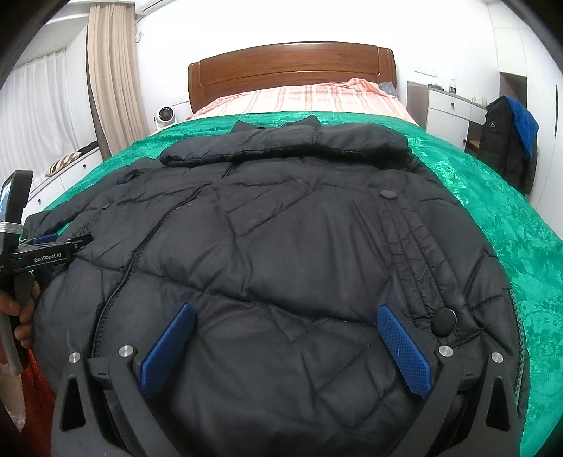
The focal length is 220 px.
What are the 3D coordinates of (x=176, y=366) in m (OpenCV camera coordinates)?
(-0.048, 0.056, 0.076)

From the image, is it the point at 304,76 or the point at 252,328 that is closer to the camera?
the point at 252,328

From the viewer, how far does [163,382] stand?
0.197 feet

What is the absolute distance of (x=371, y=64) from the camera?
115.5 centimetres

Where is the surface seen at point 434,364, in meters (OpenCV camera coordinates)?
(0.052, 0.043, 0.052)

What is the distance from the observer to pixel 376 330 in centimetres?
9.2

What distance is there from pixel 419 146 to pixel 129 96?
2.484 metres

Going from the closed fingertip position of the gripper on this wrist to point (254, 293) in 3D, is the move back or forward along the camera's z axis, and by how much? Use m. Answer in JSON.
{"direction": "back", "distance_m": 0.024}

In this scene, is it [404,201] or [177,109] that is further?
[177,109]

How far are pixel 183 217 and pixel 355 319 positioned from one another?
0.439 ft

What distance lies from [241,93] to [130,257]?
171.2cm

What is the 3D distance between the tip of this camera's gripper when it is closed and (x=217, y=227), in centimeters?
6.4

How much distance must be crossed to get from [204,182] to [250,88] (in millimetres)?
1692

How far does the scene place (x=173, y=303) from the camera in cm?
10.4

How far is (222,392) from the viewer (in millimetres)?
71

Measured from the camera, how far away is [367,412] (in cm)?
6.0

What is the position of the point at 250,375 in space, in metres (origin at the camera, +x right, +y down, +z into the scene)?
(-0.014, 0.056, 0.077)

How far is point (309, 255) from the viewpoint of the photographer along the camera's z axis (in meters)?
0.117

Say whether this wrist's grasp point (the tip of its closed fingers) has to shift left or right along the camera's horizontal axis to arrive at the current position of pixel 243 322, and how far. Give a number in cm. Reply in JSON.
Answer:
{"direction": "left", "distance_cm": 2.1}

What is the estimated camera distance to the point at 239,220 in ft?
0.468

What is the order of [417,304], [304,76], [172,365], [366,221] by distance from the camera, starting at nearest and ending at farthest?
[172,365] < [417,304] < [366,221] < [304,76]

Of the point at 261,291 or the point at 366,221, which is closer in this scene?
the point at 261,291

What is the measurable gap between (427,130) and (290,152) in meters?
1.483

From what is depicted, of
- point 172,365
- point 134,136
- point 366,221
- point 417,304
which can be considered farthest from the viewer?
point 134,136

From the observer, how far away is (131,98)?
144.0 cm

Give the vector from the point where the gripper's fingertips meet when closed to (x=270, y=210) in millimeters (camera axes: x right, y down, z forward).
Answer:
(-10, -58, 19)

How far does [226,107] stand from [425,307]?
5.055 ft
